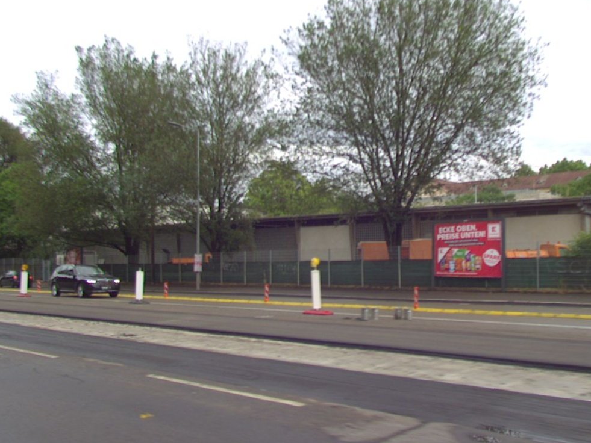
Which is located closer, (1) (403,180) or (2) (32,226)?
(1) (403,180)

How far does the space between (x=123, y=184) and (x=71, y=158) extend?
26.2ft

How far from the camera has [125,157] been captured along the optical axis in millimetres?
47123

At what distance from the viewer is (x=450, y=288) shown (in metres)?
29.3

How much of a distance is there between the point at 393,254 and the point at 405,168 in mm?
6369

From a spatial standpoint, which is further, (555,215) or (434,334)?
(555,215)

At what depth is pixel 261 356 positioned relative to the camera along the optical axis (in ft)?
36.8

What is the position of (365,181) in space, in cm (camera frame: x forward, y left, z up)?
(3154, -371, 202)

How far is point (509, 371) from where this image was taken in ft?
28.2

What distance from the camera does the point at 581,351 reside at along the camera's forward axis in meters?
9.46

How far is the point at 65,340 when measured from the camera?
49.0 feet

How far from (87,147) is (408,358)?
40.7 metres

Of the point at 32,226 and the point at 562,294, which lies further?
the point at 32,226

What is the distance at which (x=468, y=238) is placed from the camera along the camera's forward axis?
28401 millimetres

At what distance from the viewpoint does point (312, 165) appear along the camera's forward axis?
3435 cm

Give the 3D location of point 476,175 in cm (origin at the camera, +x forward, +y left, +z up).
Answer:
(2964, -902, 222)

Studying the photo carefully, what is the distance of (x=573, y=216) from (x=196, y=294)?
23.9 metres

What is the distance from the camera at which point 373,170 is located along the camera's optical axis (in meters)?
32.4

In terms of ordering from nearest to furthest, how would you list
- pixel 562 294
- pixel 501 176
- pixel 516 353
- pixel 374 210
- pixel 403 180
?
pixel 516 353 < pixel 562 294 < pixel 374 210 < pixel 501 176 < pixel 403 180

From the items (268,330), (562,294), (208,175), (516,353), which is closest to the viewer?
(516,353)

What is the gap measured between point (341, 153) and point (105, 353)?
80.2 ft

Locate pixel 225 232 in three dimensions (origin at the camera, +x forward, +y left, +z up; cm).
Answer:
(3992, 455, -75)

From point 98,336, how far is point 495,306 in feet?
51.4
